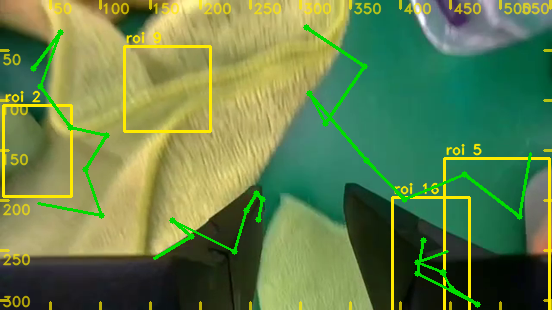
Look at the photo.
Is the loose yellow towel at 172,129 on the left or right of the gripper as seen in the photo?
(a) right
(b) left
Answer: b
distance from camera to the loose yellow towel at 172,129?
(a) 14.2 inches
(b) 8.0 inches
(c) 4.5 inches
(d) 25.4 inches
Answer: c
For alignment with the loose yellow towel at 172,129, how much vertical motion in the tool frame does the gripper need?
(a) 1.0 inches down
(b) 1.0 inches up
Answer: b
